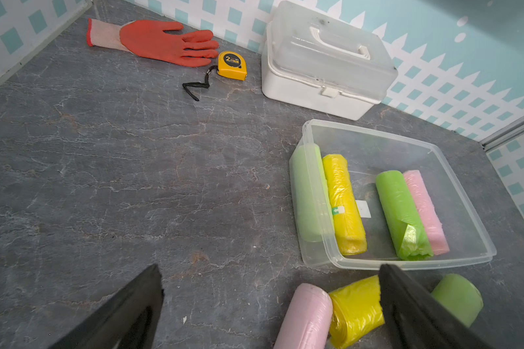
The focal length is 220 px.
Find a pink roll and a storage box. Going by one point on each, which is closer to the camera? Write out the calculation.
Pink roll: at (301, 342), depth ≈ 22.5 cm
Storage box: at (327, 65), depth ≈ 40.7 cm
Depths: 22.5 < 40.7
Closer: pink roll
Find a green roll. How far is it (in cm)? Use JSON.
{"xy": [410, 241], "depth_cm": 34.5}
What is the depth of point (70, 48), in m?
0.361
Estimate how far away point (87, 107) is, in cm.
32.2
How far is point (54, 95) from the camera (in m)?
0.313
